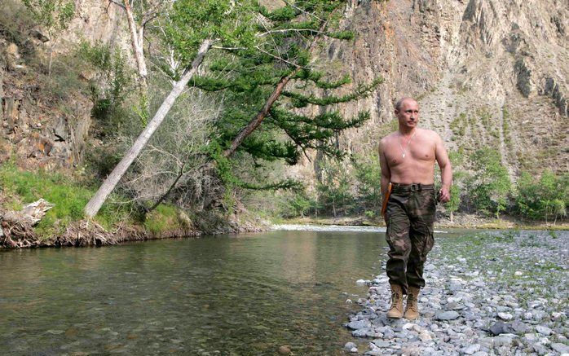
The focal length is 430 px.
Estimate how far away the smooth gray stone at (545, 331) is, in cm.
426.6
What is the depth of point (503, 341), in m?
4.016
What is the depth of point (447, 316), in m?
5.184
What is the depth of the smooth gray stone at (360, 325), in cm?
489.1
